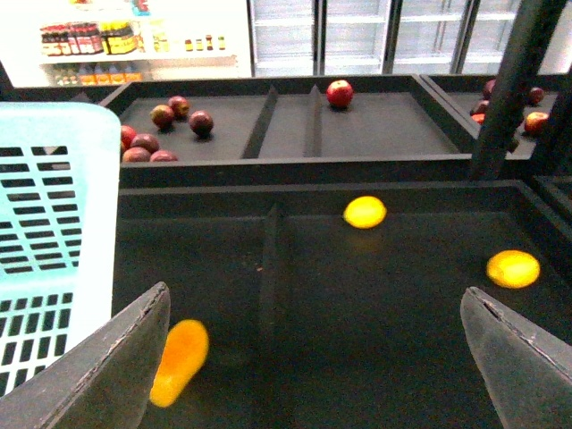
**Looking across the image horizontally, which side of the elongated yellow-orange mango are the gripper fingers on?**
right

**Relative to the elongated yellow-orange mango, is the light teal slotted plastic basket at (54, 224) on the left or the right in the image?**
left

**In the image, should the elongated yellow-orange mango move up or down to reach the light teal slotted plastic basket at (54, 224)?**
up

